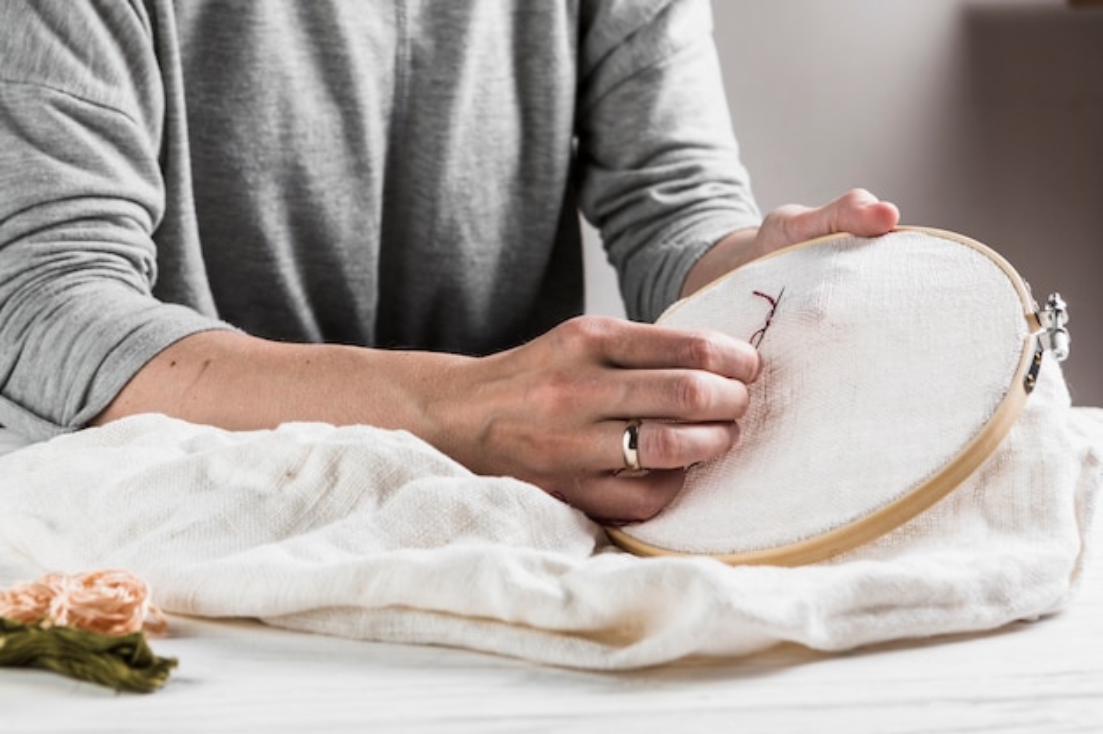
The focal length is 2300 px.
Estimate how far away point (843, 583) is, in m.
0.818
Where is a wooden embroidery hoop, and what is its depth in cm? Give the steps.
Position in the image: (941, 477)
Edge pixels: (642, 555), (1061, 305)
Size in the image = √((1061 - 642)² + (555 - 305)²) = 488 px
True size ≈ 18.8 cm
Depth = focal length · true size / size in the image = 2300 · 18.8 / 488 = 88.6 cm
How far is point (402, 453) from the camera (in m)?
0.956
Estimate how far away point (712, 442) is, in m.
0.944
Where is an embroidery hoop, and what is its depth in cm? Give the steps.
Position in the image: (881, 499)
Edge pixels: (642, 555), (1012, 270)
Size in the image = √((1012 - 642)² + (555 - 270)²) = 467 px
True size ≈ 18.9 cm
Depth = focal length · true size / size in the image = 2300 · 18.9 / 467 = 93.1 cm
